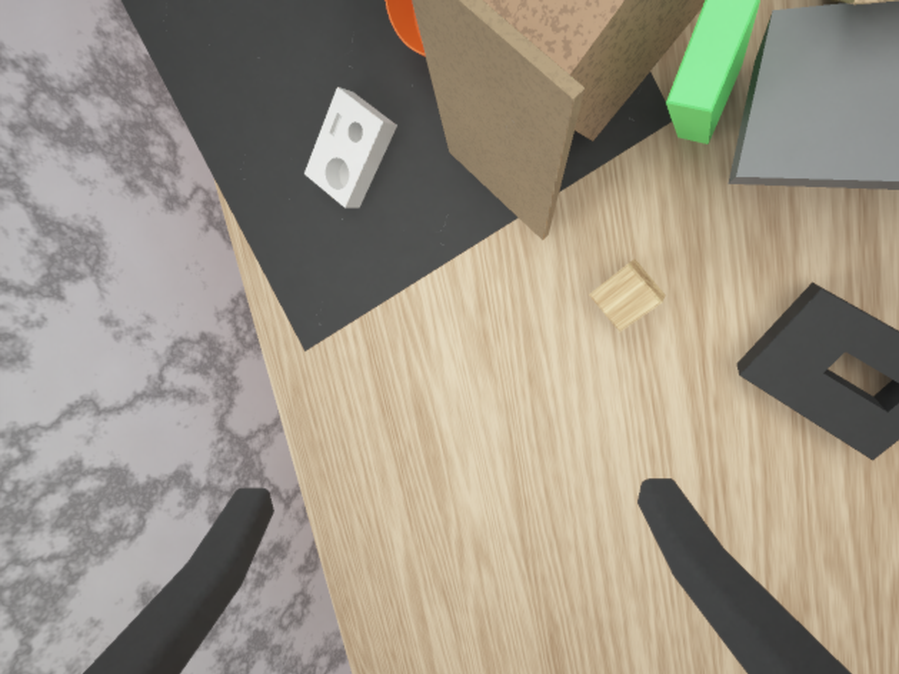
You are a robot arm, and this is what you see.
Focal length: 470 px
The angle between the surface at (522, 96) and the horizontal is 60 degrees.
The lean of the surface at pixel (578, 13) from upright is 90 degrees.
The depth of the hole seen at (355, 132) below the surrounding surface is 1.6 cm.
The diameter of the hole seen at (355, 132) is 1.5 cm.
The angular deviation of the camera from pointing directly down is 31 degrees.
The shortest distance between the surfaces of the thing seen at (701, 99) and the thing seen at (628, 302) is 7.5 cm.
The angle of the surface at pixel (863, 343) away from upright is 90 degrees.
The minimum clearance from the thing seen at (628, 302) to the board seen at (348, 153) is 19.7 cm.
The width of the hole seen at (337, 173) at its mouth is 2.5 cm.
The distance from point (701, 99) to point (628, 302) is 12.8 cm.
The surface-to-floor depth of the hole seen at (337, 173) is 1.7 cm.
